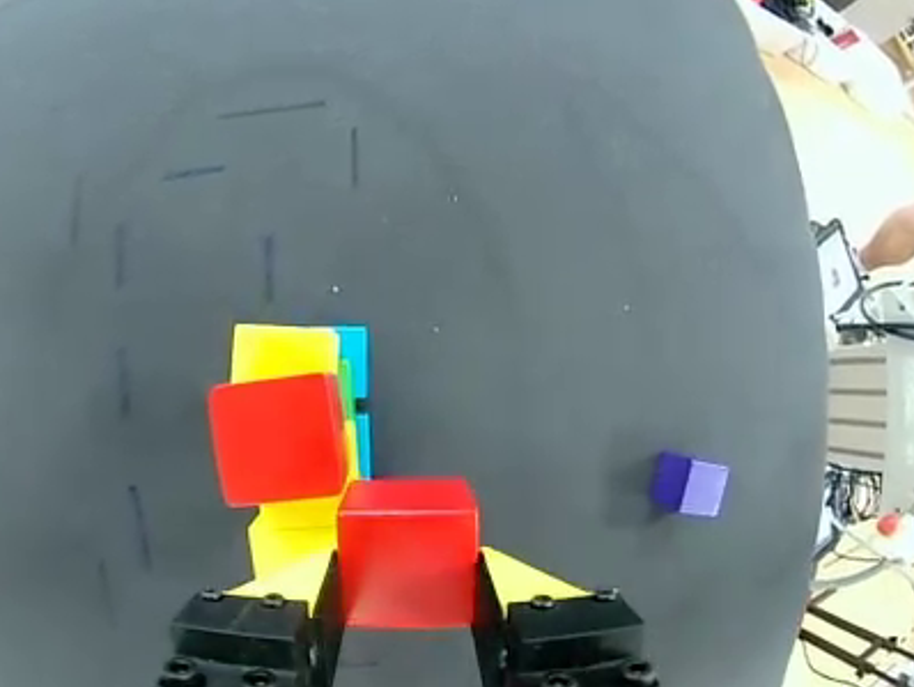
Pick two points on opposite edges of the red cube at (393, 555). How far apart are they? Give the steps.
Physical size: about 3.2 cm
Endpoints: (337, 558), (480, 551)
Size in the image = sqrt((480 - 337)^2 + (558 - 551)^2) = 143 px
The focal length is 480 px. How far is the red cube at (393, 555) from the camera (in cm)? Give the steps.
Distance = focal length * physical size / size in the image = 480 * 3.2 / 143 = 10.7 cm
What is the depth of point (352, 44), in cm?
23.2
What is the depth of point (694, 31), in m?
0.256
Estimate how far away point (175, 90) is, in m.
0.223
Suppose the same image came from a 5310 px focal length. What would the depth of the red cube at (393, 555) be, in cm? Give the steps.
Distance = focal length * physical size / size in the image = 5310 * 3.2 / 143 = 118.8 cm
